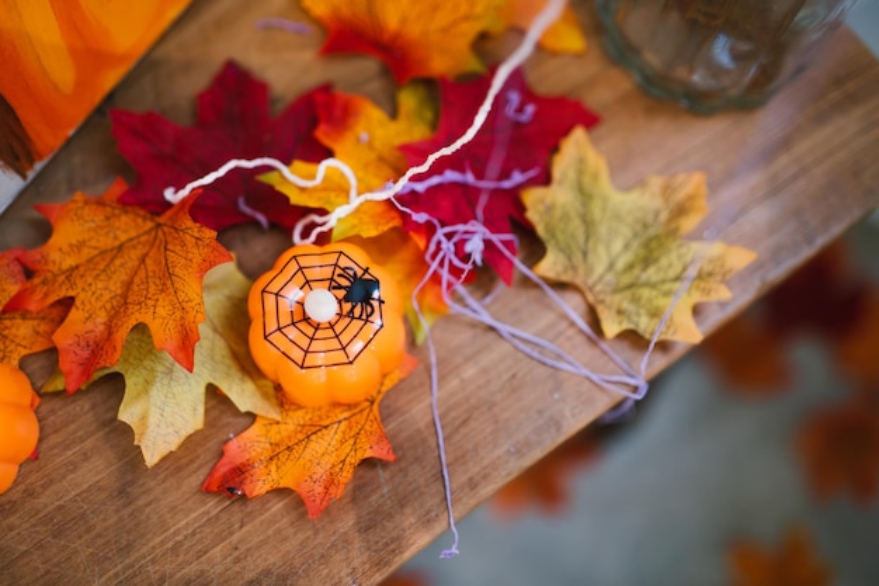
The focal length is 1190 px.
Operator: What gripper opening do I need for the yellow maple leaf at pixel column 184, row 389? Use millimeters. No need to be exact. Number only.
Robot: 60
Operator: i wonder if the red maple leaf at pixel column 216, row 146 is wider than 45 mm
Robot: Yes
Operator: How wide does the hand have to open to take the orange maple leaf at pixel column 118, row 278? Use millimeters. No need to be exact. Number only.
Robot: 75
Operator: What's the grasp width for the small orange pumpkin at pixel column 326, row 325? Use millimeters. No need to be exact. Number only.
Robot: 54
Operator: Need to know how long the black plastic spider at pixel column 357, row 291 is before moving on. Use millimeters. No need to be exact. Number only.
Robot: 18
